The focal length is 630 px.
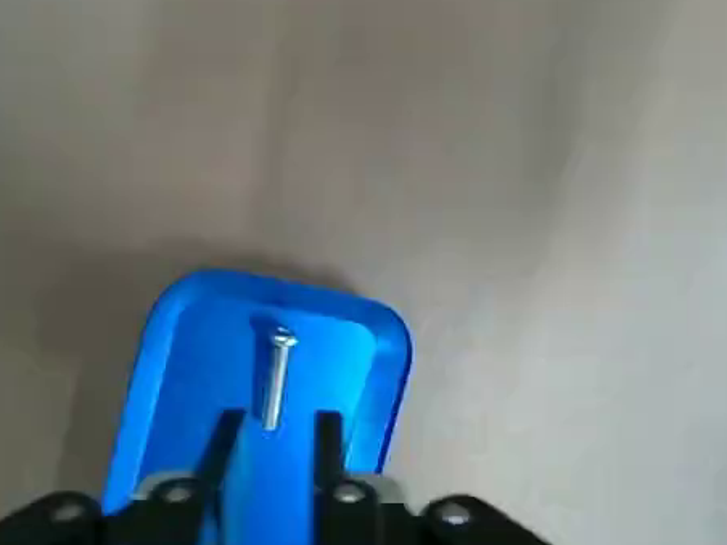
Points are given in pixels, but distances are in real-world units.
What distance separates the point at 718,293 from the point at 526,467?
0.12m

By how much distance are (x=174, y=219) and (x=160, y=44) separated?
0.05 metres

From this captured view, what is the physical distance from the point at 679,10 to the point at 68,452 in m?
0.27

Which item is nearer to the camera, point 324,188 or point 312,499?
point 312,499

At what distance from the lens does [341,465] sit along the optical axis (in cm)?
12.6

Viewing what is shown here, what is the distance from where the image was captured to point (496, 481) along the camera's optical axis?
250 millimetres

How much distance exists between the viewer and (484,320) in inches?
9.18

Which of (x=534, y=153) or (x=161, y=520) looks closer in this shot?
(x=161, y=520)

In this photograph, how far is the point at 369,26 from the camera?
0.19m

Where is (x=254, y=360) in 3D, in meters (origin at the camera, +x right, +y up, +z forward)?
(-0.032, -0.026, 0.185)

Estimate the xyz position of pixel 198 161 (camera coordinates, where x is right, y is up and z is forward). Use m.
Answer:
(-0.049, 0.033, 0.180)

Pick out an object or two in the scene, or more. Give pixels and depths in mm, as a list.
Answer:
- long silver screw (274, 373): 185 mm

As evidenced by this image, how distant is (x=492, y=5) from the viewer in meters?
0.21

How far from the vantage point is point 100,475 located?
0.19m

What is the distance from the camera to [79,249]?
17.1 cm

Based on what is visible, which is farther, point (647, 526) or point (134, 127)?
point (647, 526)

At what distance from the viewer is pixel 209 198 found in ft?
0.60

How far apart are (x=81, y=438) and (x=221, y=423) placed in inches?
2.63
